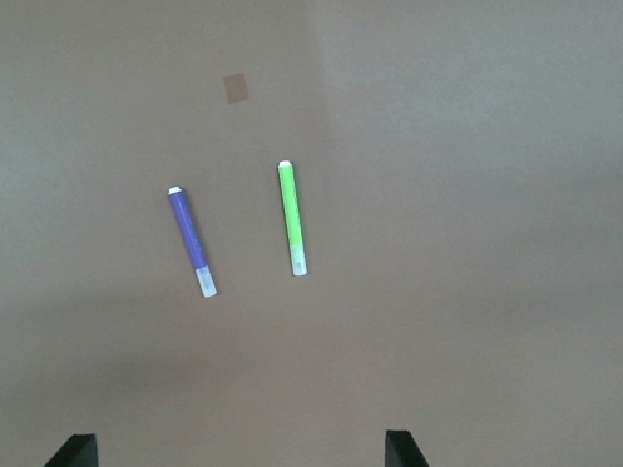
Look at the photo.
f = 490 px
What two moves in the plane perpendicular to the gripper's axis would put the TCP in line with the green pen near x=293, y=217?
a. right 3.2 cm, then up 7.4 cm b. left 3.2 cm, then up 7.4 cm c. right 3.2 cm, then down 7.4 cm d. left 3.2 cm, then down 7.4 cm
a. right 3.2 cm, then up 7.4 cm
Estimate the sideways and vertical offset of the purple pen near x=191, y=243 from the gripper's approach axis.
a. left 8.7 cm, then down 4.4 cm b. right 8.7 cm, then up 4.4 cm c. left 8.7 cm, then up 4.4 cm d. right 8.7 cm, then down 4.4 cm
c. left 8.7 cm, then up 4.4 cm
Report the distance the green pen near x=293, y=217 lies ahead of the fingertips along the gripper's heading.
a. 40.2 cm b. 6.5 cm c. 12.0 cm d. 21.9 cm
a. 40.2 cm
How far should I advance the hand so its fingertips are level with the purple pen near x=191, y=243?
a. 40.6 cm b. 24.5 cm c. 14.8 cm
a. 40.6 cm
